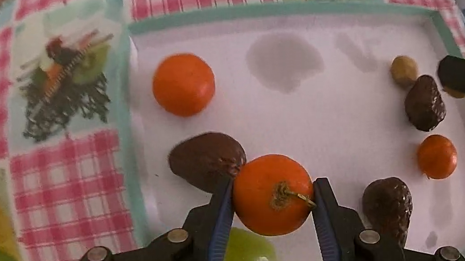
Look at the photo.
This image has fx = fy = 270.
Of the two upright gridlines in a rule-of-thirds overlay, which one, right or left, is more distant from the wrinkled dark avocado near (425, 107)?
Left.

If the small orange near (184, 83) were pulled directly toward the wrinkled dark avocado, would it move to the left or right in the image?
Right.

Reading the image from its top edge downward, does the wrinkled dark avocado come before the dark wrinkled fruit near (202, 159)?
Yes.

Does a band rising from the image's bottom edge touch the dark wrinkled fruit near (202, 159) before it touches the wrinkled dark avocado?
Yes.

